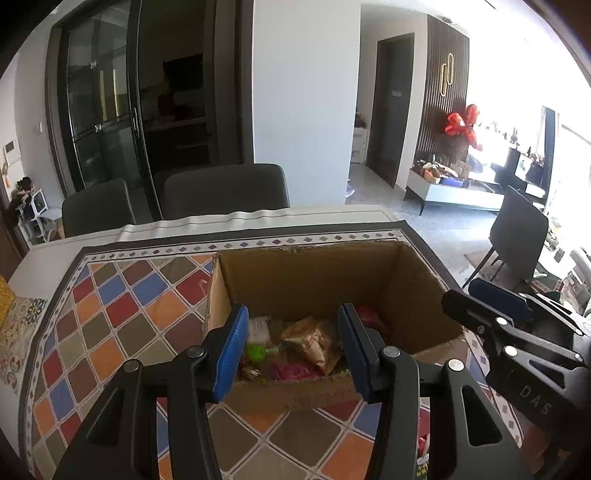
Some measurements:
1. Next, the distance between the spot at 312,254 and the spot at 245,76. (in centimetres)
Around 115.5 centimetres.
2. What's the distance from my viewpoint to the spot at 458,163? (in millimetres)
Around 1947 millimetres.
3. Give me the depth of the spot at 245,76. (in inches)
Around 35.8 inches.
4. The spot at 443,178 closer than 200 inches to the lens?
Yes.
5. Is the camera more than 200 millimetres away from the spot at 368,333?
No.
